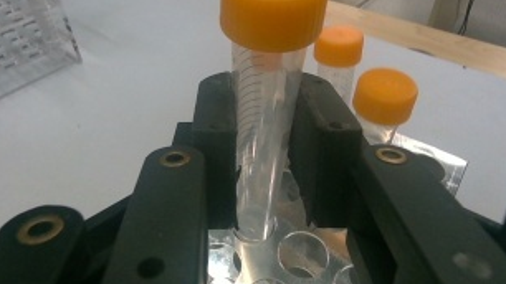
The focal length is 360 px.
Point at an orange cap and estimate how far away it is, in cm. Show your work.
Location: (386, 93)
Opposite edges: (356, 86), (412, 105)
Size in the image = sqrt((412 - 356)^2 + (105 - 86)^2) = 59 px
Physical size: about 2.0 cm
Depth = focal length * physical size / size in the image = 360 * 2.0 / 59 = 12.2 cm
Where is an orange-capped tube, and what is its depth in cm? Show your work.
Location: (339, 42)
Opposite edges: (315, 55), (355, 65)
Size in the image = sqrt((355 - 315)^2 + (65 - 55)^2) = 41 px
Physical size: about 1.8 cm
Depth = focal length * physical size / size in the image = 360 * 1.8 / 41 = 15.8 cm
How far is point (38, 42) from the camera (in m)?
0.35
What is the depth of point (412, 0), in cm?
209.0
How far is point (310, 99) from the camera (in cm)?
8.6
